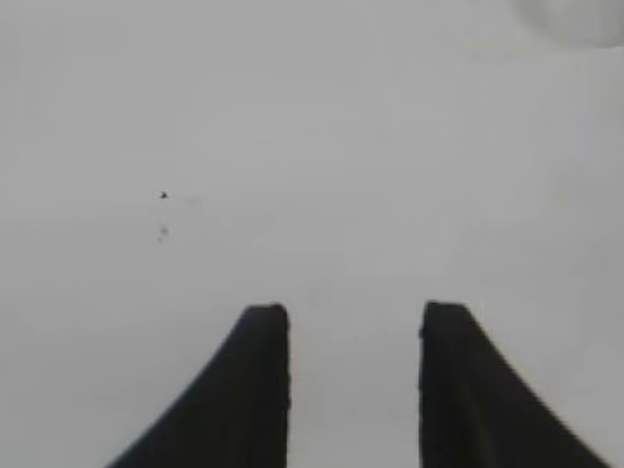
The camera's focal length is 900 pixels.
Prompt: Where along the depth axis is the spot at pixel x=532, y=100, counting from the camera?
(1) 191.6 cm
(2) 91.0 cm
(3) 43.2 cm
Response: (3)

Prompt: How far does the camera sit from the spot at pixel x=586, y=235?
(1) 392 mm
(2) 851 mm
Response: (1)

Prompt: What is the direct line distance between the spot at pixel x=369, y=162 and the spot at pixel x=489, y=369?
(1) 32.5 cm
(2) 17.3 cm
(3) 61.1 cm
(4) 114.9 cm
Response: (1)

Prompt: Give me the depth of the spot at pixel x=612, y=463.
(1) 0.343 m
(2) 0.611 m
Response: (1)

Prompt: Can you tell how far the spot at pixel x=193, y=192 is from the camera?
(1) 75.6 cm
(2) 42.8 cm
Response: (2)

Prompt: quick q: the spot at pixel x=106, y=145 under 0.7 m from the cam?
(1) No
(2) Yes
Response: (2)

